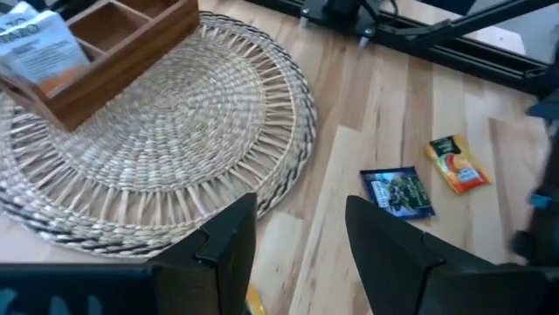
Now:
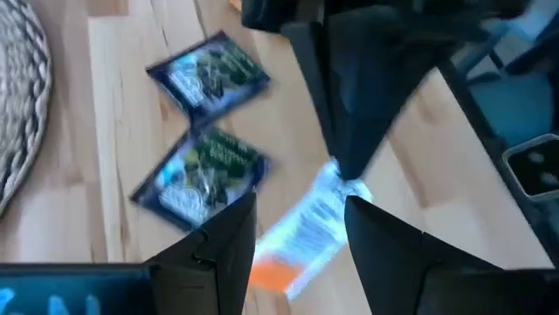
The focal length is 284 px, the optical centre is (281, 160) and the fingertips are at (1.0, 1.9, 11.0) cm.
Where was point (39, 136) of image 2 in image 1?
[294, 182]
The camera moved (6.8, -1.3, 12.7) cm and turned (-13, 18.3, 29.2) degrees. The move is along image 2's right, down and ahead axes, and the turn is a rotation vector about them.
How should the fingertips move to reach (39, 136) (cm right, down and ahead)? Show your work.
In image 1: (294, 182)
Lens distortion: small
Without the rotation = (294, 182) rotated by (13, -18.3, -29.2) degrees = (198, 133)
Parallax in x = 198 - 39 = 159 px
Pixels from centre = 198 - 281 = -83 px
Depth = (focal length · move right - pixels from centre · move ahead) / parallax = (284 · 6.8 - (-83) · 12.7) / 159 = (1931.2 - (-1054.1)) / 159 = 2985.3 / 159 = 18.8 cm
Right of the camera ≈ -16.3 cm
Down from the camera ≈ -1.6 cm
Offset = (right, down, depth) - fingertips = (-16.3, -1.6, 18.8) - (1.0, 1.9, 11.0) = (-17.3, -3.5, 7.8) cm
Between the fingers? no
